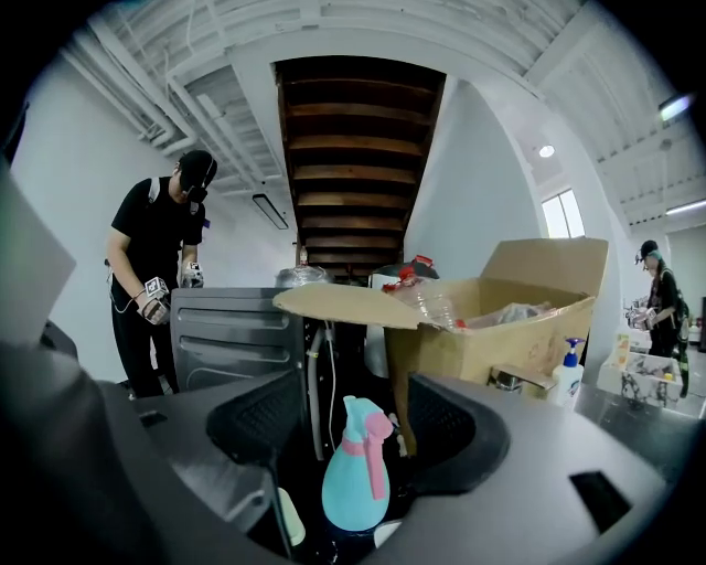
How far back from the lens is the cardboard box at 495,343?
20.0 centimeters
